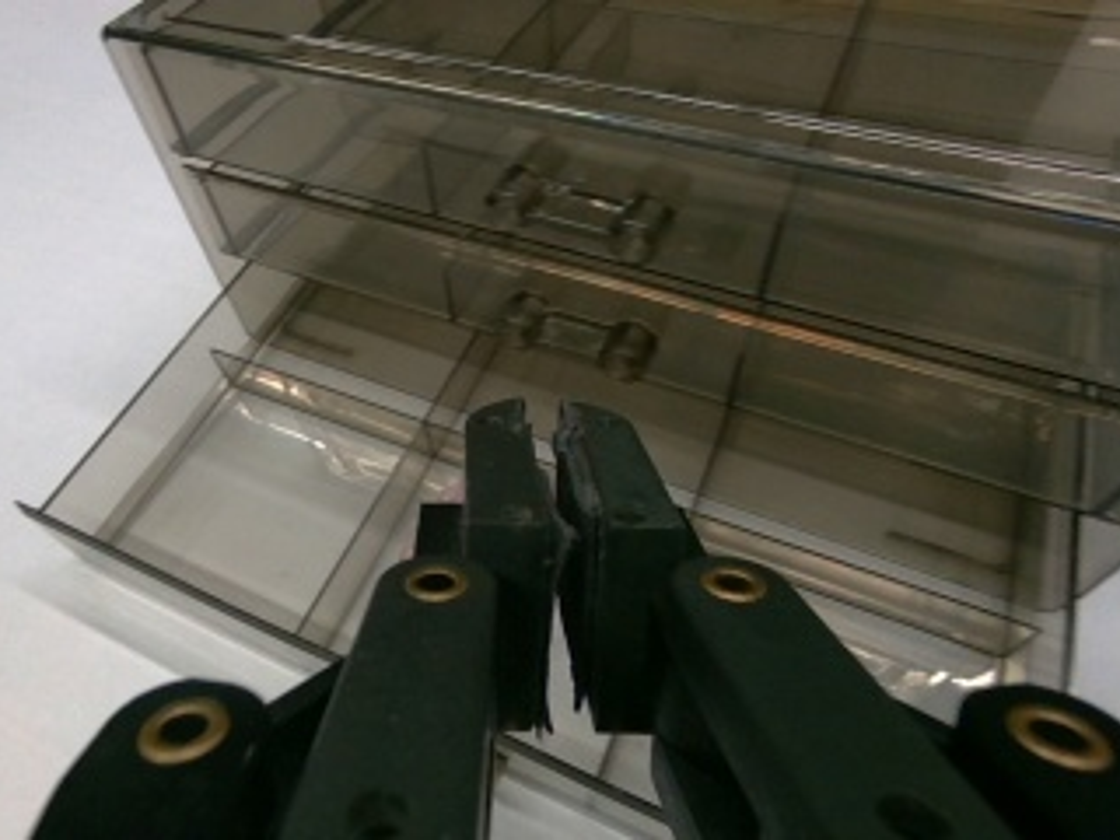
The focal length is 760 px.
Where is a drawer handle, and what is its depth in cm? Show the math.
Location: (547, 201)
Endpoints: (503, 182), (659, 235)
Size in the image = √((659 − 503)² + (235 − 182)²) = 165 px
Real size ≈ 3.1 cm
Distance = focal length × real size ÷ size in the image = 760 × 3.1 ÷ 165 = 14.3 cm
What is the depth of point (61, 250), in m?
0.291
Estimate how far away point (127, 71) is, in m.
0.177
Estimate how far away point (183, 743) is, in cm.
5.9
